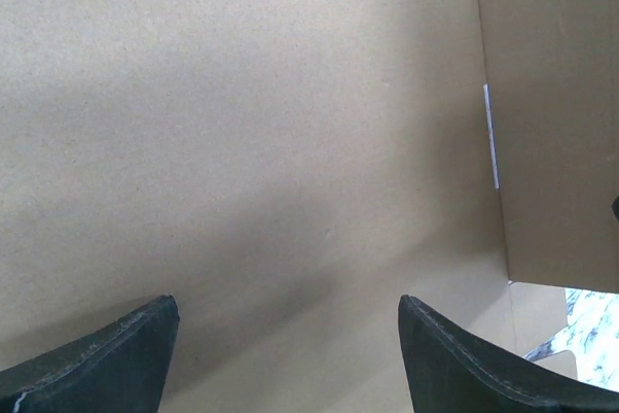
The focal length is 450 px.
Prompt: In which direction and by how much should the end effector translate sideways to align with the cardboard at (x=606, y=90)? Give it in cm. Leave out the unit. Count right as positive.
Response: +14.3

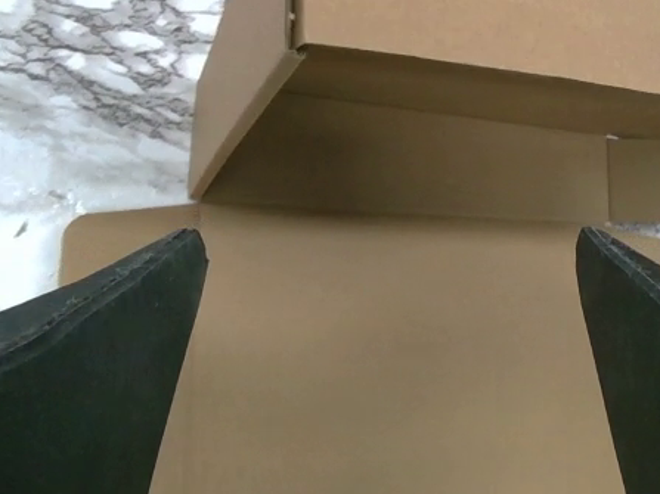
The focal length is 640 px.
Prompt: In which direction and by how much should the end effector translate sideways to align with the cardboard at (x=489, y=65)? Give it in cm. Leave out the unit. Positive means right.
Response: +2.5

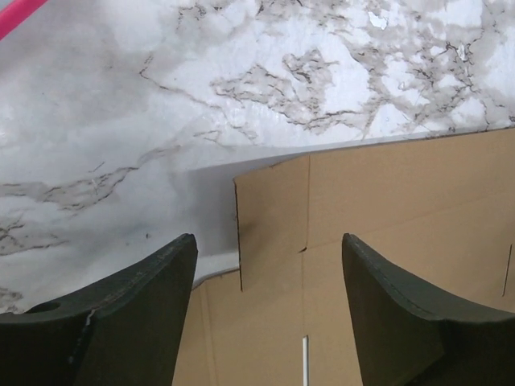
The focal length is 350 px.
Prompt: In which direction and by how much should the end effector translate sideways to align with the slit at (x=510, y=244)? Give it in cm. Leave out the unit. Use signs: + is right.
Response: +23.9

